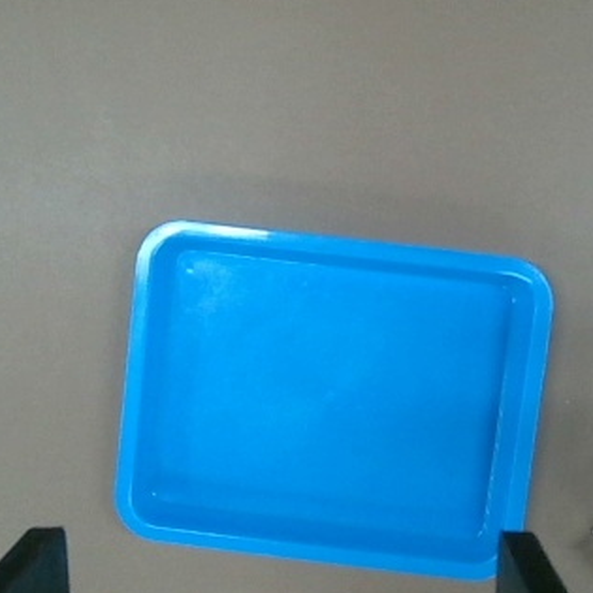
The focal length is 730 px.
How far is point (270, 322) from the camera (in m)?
0.610
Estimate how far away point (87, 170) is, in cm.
60.6
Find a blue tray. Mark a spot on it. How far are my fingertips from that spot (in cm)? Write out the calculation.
Where the fingertips would meet: pixel (282, 571), depth ≈ 16.4 cm
Blue tray: pixel (332, 392), depth ≈ 61.3 cm
Ahead = object depth − fingertip depth = 61.3 − 16.4 = 44.9 cm
Right of the fingertips ≈ 1.4 cm
Down from the fingertips ≈ 1.9 cm
Straight-line distance = √(ahead² + right² + down²) = √(44.9² + 1.4² + 1.9²) = 45.0 cm
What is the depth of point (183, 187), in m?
0.606
